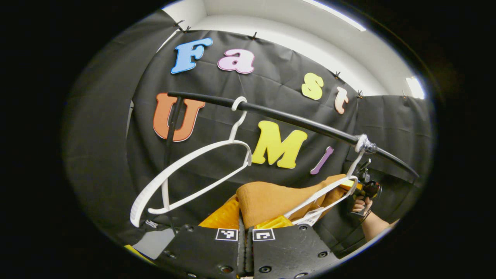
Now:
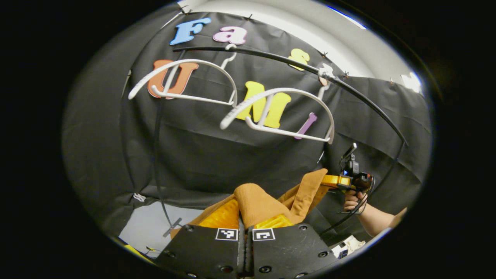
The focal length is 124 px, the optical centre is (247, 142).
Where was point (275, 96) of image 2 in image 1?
[290, 135]
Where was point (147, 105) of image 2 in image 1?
[154, 144]
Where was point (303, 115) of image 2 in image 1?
[319, 151]
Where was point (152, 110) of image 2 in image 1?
[159, 150]
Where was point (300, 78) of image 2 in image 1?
[315, 109]
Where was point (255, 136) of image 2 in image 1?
[270, 177]
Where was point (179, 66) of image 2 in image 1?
[184, 102]
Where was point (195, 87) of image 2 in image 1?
[203, 129]
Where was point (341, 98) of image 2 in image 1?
[356, 124]
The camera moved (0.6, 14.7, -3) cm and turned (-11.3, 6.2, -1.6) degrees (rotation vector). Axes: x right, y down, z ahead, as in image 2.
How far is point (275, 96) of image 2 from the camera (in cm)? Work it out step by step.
In image 1: (290, 135)
Lens distortion: too large to triangulate
Estimated depth ≈ 71.7 cm
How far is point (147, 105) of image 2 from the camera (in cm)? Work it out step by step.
In image 1: (154, 144)
Lens distortion: too large to triangulate
Estimated depth ≈ 53.2 cm
